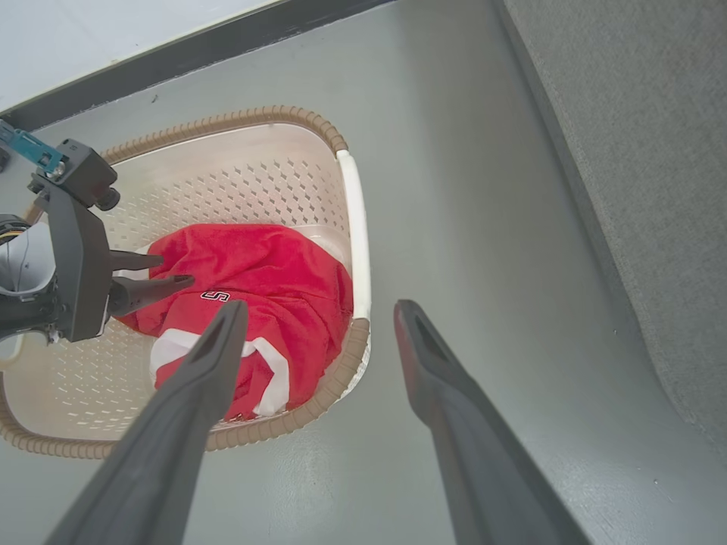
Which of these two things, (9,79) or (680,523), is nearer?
(680,523)

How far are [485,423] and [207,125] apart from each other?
0.976 feet

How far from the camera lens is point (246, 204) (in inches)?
14.42

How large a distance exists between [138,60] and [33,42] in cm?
13.4

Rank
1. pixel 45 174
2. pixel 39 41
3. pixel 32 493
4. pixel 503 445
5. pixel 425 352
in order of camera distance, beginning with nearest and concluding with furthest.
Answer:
pixel 503 445
pixel 425 352
pixel 45 174
pixel 32 493
pixel 39 41

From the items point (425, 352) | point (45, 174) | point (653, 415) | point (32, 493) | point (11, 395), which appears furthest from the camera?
point (32, 493)

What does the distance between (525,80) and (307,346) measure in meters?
0.360

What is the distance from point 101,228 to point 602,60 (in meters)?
0.293

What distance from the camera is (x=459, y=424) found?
7.2 cm

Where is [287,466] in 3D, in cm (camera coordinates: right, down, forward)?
(-7.0, 18.1, 33.1)

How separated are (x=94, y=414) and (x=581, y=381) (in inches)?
15.98

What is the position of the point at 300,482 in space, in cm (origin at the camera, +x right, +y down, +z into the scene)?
(-5.7, 19.2, 32.4)

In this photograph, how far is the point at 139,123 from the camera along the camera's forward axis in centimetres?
53.9

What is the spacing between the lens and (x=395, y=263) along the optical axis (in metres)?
0.379

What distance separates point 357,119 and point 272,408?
0.337m

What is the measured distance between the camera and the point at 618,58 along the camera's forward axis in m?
0.192

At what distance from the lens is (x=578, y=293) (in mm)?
334

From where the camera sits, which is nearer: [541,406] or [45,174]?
[45,174]

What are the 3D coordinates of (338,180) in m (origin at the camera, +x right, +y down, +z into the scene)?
(-0.019, -0.067, 0.280)

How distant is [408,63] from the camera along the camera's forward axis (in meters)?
0.463

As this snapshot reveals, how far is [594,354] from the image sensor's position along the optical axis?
12.42 inches

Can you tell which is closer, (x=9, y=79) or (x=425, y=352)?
(x=425, y=352)

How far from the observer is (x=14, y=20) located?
0.450m
